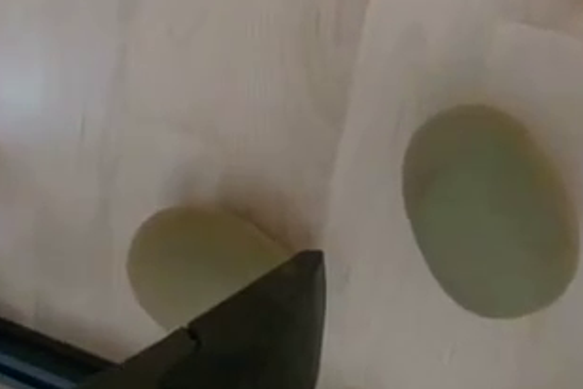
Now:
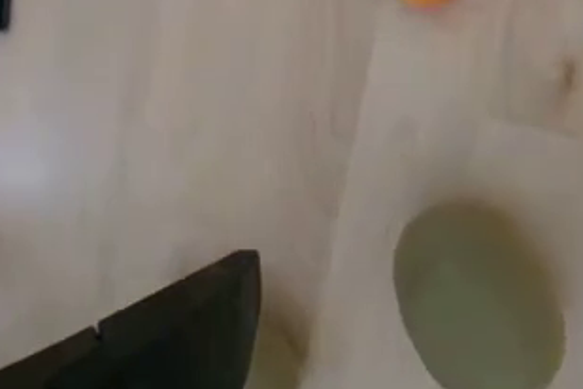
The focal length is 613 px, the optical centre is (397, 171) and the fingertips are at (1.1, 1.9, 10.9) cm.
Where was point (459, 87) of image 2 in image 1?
out of view
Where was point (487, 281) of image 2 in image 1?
[499, 189]
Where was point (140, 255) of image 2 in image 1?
[142, 170]
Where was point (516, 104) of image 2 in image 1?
[534, 5]
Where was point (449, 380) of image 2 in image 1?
[459, 292]
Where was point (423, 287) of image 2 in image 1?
[431, 200]
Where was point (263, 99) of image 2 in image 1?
[264, 2]
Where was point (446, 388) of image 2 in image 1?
[455, 299]
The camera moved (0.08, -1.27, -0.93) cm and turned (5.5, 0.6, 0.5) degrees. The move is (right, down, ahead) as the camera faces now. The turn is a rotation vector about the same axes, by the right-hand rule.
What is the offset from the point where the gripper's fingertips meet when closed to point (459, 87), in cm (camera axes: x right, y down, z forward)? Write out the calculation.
In image 1: out of view, so can't triangulate
Estimated depth ≈ 23.1 cm
Right of the camera = (x - centre x) × depth / focal length = (459 - 397) × 23.1 / 613 = 2.3 cm
Down from the camera = (y - centre y) × depth / focal length = (87 - 171) × 23.1 / 613 = -3.2 cm
Offset = (right, down, depth) - fingertips = (2.3, -3.2, 23.1) - (1.1, 1.9, 10.9) = (1.2, -5.1, 12.2) cm
Would the fingertips close on that exact spot? no
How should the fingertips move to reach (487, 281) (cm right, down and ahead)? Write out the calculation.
In image 1: (499, 189)
Lens distortion: small
Corrected for the turn = (499, 189) rotated by (-5.5, -0.6, -0.5) degrees = (494, 247)
Disparity in y = 247 - 281 = -34 px
Pixels from centre = 247 - 171 = 76 px
Depth = (focal length × move down - pixels from centre × move ahead) / disparity = (613 × (-1.27) - 76 × (-0.93)) / (-34) = (-778.51 - (-70.68)) / (-34) = -707.83 / (-34) = 20.8 cm
Right of the camera = (x - centre x) × depth / focal length = (487 - 397) × 20.8 / 613 = 3.1 cm
Down from the camera = (y - centre y) × depth / focal length = (281 - 171) × 20.8 / 613 = 3.7 cm
Offset = (right, down, depth) - fingertips = (3.1, 3.7, 20.8) - (1.1, 1.9, 10.9) = (2.0, 1.8, 9.9) cm
Would the fingertips close on that exact spot? no
